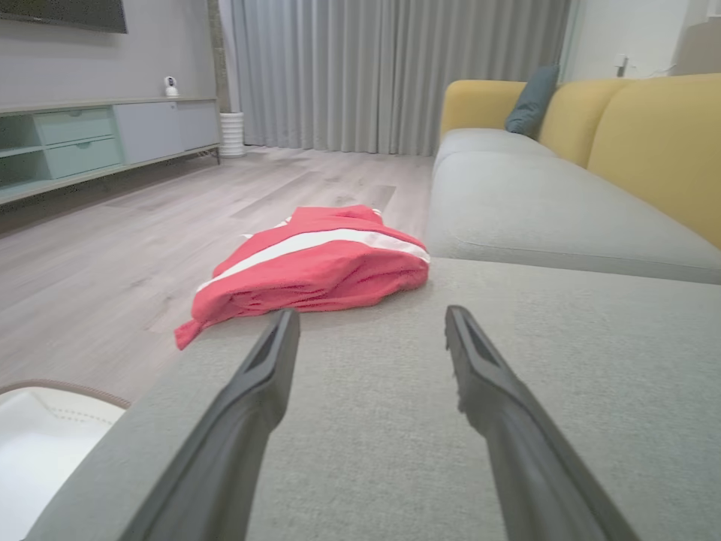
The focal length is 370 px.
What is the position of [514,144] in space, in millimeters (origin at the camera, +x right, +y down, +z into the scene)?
(759, -620, 1804)

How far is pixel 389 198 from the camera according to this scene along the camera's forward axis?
2230 mm

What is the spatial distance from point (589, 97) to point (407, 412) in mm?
1883

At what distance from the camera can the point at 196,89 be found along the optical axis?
10.366 feet

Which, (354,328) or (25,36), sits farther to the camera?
(25,36)

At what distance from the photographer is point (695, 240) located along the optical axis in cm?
68.6

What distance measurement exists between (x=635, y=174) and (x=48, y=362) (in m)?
1.713

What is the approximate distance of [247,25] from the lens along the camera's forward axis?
362.1cm

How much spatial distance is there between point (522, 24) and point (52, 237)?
374.1 cm

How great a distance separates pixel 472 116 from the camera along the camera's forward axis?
8.871ft

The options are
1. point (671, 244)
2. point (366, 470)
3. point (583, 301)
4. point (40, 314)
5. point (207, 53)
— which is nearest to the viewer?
point (366, 470)

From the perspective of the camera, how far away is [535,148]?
177.0cm

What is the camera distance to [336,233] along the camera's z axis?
1.343ft

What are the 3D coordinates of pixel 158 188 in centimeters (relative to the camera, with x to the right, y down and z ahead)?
(-126.3, -51.0, 233.4)

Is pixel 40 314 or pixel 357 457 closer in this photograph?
pixel 357 457

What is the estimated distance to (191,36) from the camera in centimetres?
300.7

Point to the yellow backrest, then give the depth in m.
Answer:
(716, 166), 0.767 m

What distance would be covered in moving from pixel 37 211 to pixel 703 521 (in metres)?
2.575
